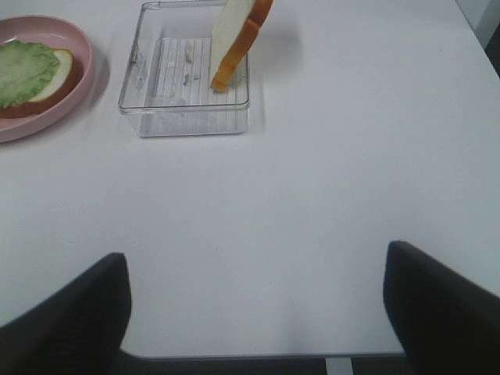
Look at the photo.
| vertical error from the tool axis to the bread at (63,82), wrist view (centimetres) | up by 1 |
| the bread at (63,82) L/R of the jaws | left |
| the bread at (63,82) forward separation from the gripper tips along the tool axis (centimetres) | 36 |
